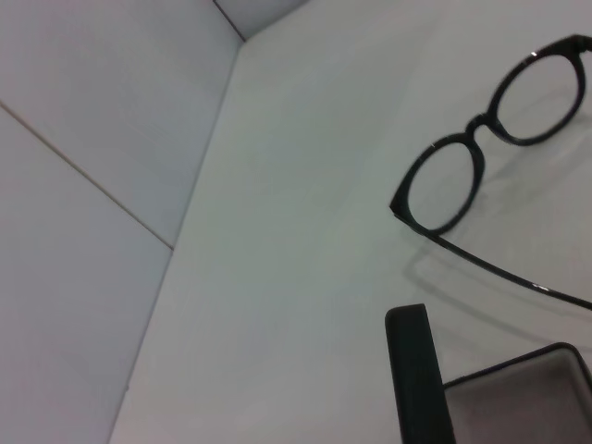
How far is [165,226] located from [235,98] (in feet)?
0.75

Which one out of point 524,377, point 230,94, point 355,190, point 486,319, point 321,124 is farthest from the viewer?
point 230,94

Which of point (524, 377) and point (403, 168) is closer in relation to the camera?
point (524, 377)

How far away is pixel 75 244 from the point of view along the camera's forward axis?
0.44 m

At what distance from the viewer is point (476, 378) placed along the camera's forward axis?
269mm

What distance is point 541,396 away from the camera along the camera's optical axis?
253 millimetres

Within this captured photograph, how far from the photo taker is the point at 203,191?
23.00 inches

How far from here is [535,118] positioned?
372mm

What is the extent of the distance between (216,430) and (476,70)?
327 mm

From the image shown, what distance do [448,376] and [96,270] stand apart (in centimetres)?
28.8

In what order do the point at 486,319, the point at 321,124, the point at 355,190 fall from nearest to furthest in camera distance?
the point at 486,319
the point at 355,190
the point at 321,124

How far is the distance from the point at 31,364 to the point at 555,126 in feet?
1.22

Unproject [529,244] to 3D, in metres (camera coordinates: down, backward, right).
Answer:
(0.011, -0.313, 0.132)

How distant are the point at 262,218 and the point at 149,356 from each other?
0.479 feet

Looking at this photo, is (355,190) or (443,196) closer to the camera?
(443,196)

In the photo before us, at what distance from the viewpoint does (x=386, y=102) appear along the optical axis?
19.37 inches

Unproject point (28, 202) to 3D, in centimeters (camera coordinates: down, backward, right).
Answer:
(-1.7, -41.8, -19.3)

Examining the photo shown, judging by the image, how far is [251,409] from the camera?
0.36 metres

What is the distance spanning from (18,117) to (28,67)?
0.05 metres

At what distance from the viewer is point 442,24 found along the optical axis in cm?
51.8

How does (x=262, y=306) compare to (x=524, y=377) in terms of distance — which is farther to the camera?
(x=262, y=306)

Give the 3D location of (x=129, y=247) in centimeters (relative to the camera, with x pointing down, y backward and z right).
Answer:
(2.0, -49.0, -13.9)

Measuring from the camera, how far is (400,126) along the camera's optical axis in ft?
1.50
